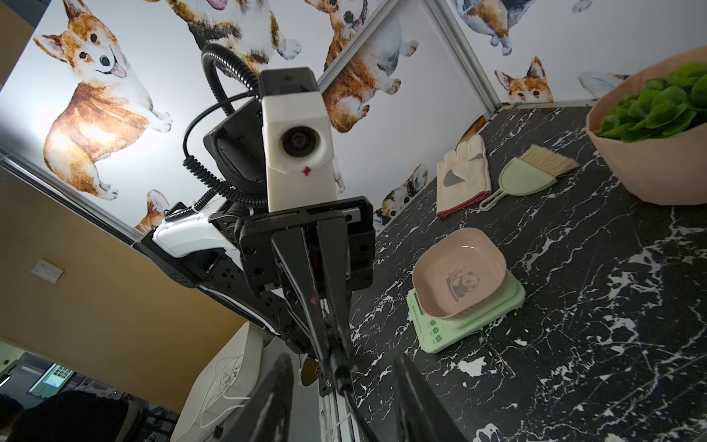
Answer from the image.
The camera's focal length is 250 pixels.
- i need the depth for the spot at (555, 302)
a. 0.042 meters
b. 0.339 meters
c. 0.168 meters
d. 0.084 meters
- b
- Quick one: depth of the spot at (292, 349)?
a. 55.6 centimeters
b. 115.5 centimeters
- a
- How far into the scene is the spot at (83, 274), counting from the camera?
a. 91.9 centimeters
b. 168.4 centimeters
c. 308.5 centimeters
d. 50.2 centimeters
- a
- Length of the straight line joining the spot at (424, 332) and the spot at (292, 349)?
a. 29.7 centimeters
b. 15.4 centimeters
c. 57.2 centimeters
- a
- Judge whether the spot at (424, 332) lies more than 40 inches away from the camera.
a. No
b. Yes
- a
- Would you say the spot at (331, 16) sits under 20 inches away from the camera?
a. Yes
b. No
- b
